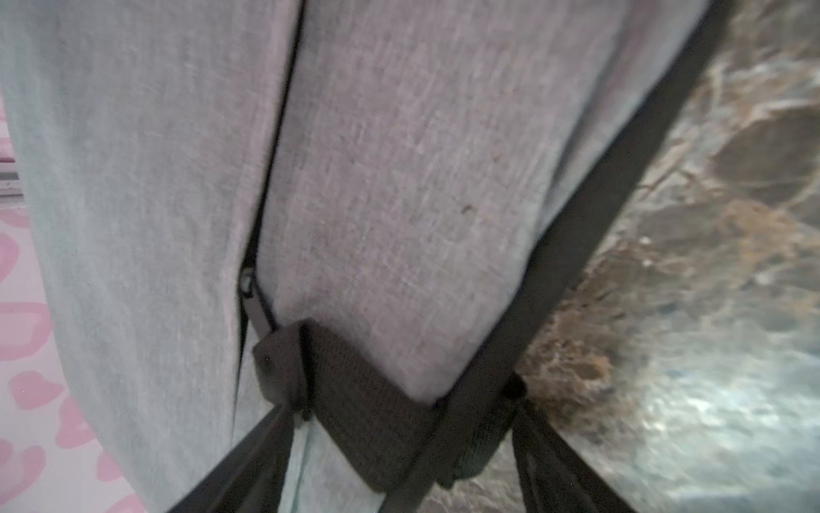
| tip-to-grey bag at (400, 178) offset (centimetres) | 0 left, then 7 up, then 1 forward |
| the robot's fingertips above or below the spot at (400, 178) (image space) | below |
